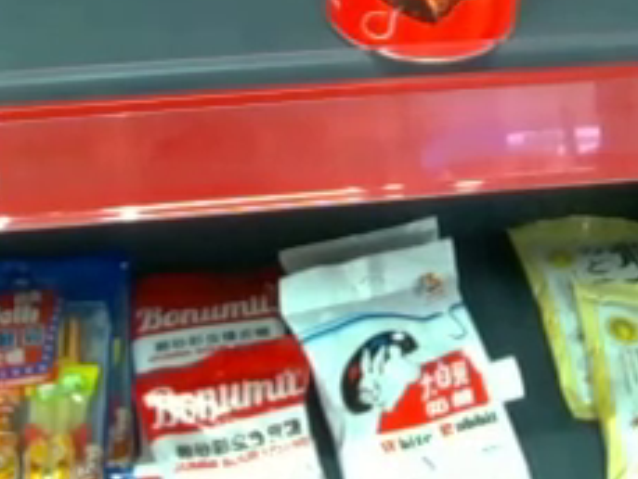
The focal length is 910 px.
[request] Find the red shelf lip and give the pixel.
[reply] (227, 148)
